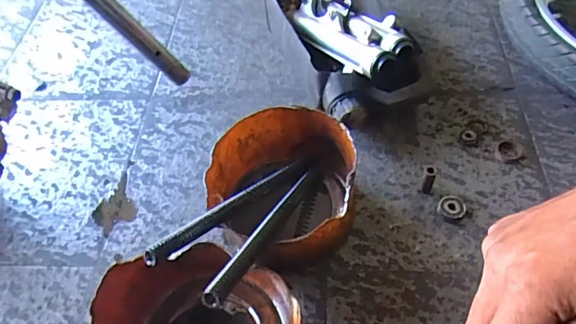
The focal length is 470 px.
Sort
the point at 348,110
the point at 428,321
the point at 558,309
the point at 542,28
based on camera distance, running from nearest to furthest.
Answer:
1. the point at 558,309
2. the point at 428,321
3. the point at 348,110
4. the point at 542,28

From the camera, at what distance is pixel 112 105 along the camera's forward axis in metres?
0.78

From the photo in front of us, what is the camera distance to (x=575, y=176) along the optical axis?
631 millimetres

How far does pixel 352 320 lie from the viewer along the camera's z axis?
1.784 ft

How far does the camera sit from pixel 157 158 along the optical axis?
70.6cm

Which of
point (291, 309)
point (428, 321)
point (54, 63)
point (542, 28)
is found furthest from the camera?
point (54, 63)

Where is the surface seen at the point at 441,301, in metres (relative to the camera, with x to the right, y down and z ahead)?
(0.180, 0.164, 0.547)

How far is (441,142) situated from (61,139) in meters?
0.59

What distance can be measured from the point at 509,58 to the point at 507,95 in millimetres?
85

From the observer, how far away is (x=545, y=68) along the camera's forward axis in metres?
0.70

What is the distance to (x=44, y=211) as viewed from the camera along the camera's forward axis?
666 mm

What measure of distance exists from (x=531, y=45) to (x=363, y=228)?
394mm

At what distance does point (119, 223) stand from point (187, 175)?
0.373 ft

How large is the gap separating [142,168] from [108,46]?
1.011 feet

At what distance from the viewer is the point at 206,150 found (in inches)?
27.90

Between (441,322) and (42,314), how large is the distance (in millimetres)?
481

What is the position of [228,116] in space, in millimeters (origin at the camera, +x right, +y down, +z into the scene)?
(-95, -72, 744)

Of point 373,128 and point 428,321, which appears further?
point 373,128

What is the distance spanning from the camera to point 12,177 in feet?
2.30

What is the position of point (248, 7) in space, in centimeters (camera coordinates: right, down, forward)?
(-7.8, -30.3, 91.2)

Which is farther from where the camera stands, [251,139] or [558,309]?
[251,139]

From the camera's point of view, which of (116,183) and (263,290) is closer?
(263,290)

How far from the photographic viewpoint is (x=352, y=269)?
58.3 cm
